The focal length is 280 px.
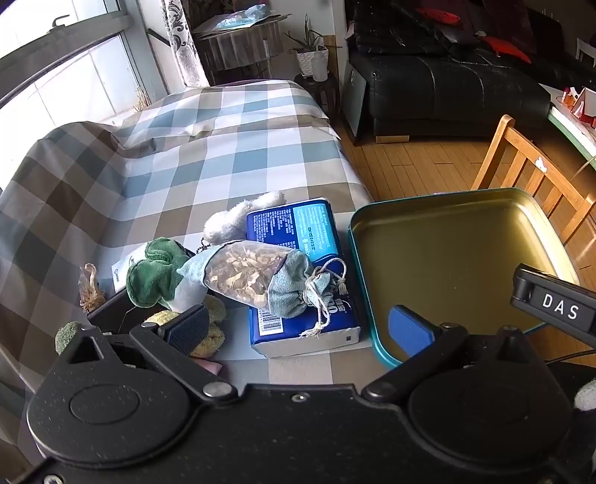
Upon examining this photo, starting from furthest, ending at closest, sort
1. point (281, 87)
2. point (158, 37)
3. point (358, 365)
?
point (158, 37) → point (281, 87) → point (358, 365)

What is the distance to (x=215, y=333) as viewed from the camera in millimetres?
268

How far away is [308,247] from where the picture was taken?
0.27 meters

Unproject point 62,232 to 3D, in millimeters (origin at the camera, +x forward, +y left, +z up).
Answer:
(323, 382, 17)

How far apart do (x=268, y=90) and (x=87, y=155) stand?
0.48 meters

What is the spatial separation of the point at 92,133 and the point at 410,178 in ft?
3.28

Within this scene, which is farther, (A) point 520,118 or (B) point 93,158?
(A) point 520,118

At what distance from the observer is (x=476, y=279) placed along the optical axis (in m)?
0.28

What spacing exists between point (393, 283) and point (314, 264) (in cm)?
10.2

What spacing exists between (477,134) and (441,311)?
113.6cm

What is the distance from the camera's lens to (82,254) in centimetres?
34.7

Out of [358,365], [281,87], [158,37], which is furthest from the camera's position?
[158,37]

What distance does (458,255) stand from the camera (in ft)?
1.01

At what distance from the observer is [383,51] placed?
0.88m

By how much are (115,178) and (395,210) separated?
525 millimetres

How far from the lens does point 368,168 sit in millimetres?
1011

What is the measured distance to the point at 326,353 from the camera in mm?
263

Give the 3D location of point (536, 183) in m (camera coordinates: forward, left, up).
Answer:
(0.334, -0.394, 0.101)

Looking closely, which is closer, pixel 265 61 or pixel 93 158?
pixel 93 158

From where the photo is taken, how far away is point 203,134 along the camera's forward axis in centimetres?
55.3

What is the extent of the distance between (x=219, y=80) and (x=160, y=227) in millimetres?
773

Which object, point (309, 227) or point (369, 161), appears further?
point (369, 161)

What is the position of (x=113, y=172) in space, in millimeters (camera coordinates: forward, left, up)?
(471, 391, 147)
